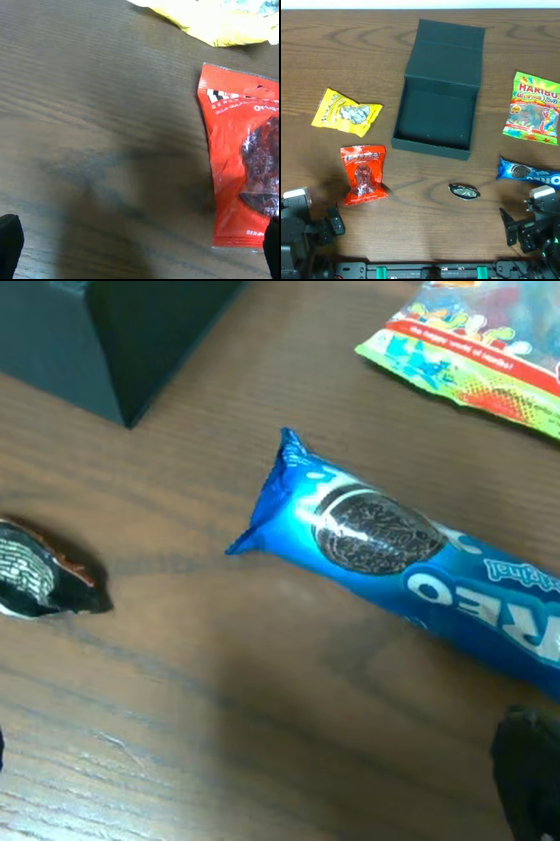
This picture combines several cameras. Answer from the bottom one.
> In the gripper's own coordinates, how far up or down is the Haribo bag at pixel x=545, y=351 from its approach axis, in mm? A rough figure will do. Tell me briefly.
Should be 62 mm up.
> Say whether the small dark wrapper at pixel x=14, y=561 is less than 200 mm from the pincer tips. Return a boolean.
True
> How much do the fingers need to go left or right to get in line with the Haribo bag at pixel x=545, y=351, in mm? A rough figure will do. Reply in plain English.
Roughly 142 mm to the right for the Haribo bag at pixel x=545, y=351.
